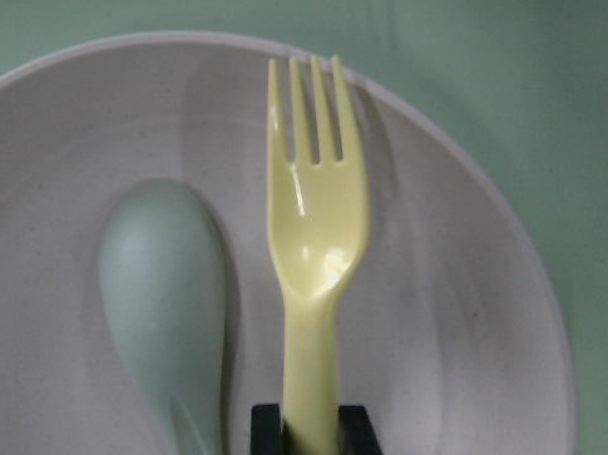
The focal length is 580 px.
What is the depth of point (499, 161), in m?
0.167
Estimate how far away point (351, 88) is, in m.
0.149
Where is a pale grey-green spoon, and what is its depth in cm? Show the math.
Position in the image: (163, 290)
Endpoints: (112, 339), (226, 339)
Span in pixels = 226 − 112 = 114 px
Physical span ≈ 3.2 cm
Distance = focal length × physical span ÷ span in pixels = 580 × 3.2 ÷ 114 = 16.3 cm
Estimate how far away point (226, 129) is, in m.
0.162
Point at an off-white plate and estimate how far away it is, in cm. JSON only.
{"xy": [0, 357], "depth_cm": 17.6}
